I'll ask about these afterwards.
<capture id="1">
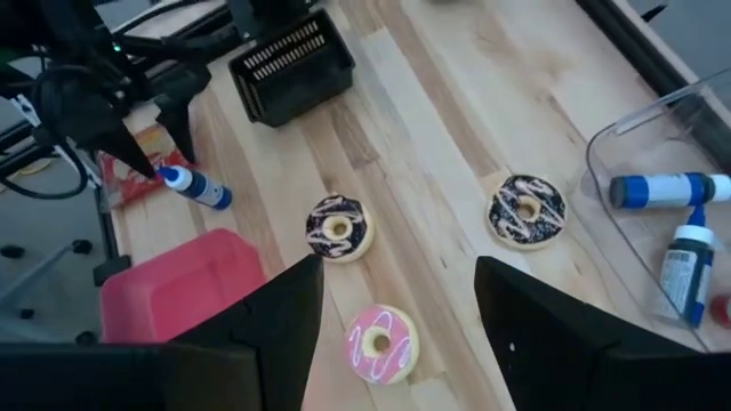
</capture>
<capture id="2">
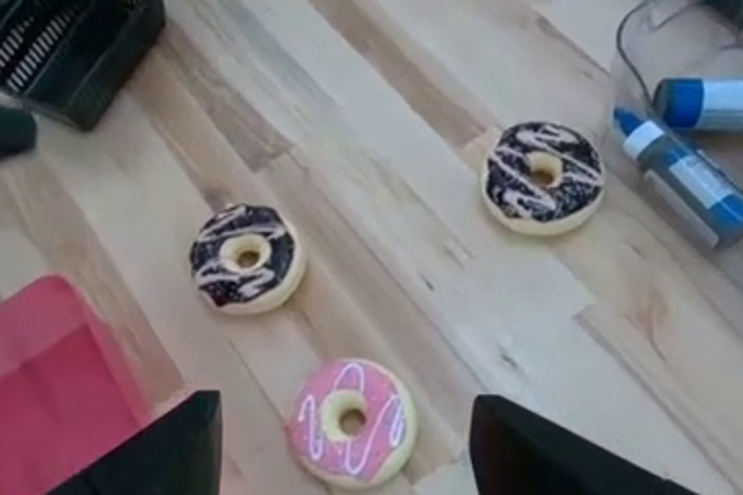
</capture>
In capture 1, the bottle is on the left.
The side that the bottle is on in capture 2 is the right.
